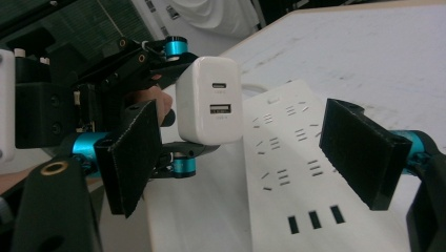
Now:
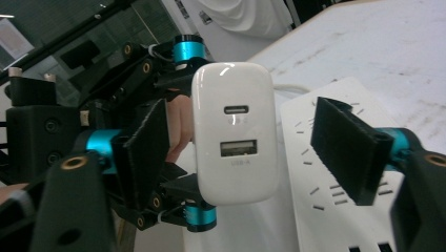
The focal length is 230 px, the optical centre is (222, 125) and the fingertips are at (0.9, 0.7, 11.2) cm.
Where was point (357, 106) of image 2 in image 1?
[303, 105]
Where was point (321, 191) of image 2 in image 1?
[270, 175]
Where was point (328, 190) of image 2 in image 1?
[276, 174]
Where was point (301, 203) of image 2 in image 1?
[253, 185]
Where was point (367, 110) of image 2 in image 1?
[311, 108]
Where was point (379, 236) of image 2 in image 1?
[310, 207]
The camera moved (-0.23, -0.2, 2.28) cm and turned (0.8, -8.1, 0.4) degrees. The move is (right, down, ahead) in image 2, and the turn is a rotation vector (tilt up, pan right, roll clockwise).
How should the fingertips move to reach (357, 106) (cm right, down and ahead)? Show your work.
Same point in image 1: (303, 105)
Lens distortion: small
Without the rotation = (303, 105) rotated by (-0.8, 8.1, -0.4) degrees = (341, 106)
Disparity in x = 341 - 357 = -16 px
Pixels from centre = 341 - 222 = 119 px
Depth = (focal length * move right - pixels from centre * move ahead) / disparity = (230 * (-0.23) - 119 * 2.28) / (-16) = (-52.9 - 271.32) / (-16) = -324.22 / (-16) = 20.3 cm
Right of the camera = (x - centre x) * depth / focal length = (357 - 222) * 20.3 / 230 = 11.9 cm
Down from the camera = (y - centre y) * depth / focal length = (106 - 125) * 20.3 / 230 = -1.7 cm
Offset = (right, down, depth) - fingertips = (11.9, -1.7, 20.3) - (0.9, 0.7, 11.2) = (11.0, -2.4, 9.1) cm
Between the fingers? no
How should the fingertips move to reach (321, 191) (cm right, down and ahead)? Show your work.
Same point in image 1: (270, 175)
Lens distortion: small
Without the rotation = (270, 175) rotated by (-0.8, 8.1, -0.4) degrees = (306, 180)
Disparity in x = 306 - 321 = -15 px
Pixels from centre = 306 - 222 = 84 px
Depth = (focal length * move right - pixels from centre * move ahead) / disparity = (230 * (-0.23) - 84 * 2.28) / (-15) = (-52.9 - 191.52) / (-15) = -244.42 / (-15) = 16.3 cm
Right of the camera = (x - centre x) * depth / focal length = (321 - 222) * 16.3 / 230 = 7.0 cm
Down from the camera = (y - centre y) * depth / focal length = (191 - 125) * 16.3 / 230 = 4.7 cm
Offset = (right, down, depth) - fingertips = (7.0, 4.7, 16.3) - (0.9, 0.7, 11.2) = (6.1, 4.0, 5.1) cm
Between the fingers? no
